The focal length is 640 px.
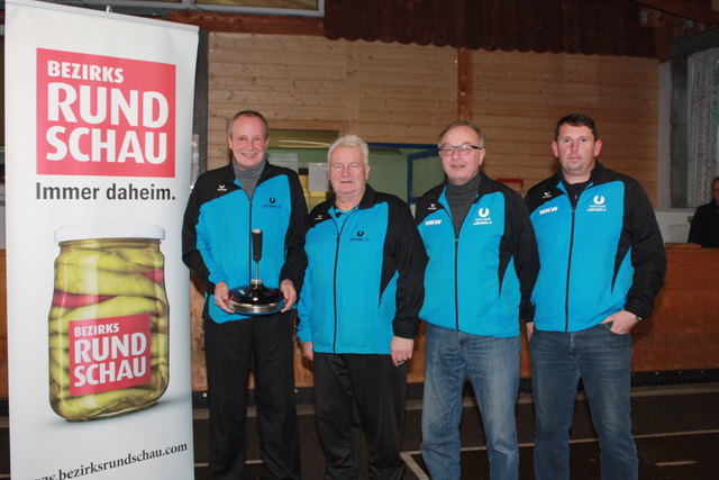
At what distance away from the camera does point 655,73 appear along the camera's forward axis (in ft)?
26.1

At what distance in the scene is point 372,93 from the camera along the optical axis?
23.5 feet

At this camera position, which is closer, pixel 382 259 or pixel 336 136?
pixel 382 259

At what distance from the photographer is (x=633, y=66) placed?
25.8ft

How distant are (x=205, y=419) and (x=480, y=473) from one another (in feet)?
6.50

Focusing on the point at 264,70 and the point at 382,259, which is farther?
the point at 264,70

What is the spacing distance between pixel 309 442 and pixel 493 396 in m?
1.77

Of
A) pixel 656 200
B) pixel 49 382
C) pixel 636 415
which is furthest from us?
pixel 656 200

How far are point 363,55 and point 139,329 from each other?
17.1 feet

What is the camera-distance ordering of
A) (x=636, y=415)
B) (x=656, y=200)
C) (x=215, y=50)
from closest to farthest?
(x=636, y=415) < (x=215, y=50) < (x=656, y=200)

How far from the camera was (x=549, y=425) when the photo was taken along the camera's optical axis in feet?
8.86

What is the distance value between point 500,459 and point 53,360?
1.79 meters

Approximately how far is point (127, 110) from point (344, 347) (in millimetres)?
1308

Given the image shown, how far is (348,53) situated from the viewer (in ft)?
23.3

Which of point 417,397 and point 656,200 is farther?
point 656,200

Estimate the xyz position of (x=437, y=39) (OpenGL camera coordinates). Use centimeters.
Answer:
(87, 222, -708)

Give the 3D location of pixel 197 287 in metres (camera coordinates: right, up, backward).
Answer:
(-1.18, -0.34, -4.62)

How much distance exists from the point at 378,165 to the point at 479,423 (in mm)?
4017

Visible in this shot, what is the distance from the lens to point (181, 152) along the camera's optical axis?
108 inches

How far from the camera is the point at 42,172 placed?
2.40 metres

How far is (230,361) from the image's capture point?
2.88 metres

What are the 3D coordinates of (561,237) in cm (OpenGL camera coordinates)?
(83, 1, -262)

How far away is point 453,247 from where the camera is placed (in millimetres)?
2592
